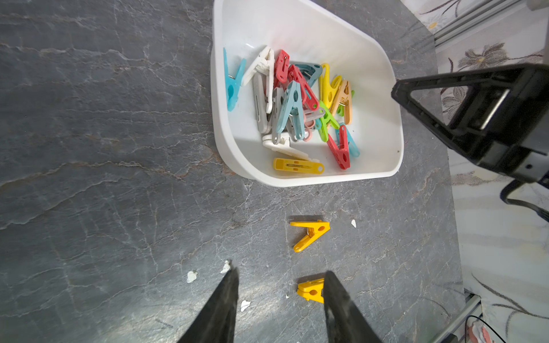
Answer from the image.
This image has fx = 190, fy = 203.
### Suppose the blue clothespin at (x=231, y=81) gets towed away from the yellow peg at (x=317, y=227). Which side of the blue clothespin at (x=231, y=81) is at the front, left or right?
left

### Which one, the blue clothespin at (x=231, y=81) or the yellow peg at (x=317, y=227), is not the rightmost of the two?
the blue clothespin

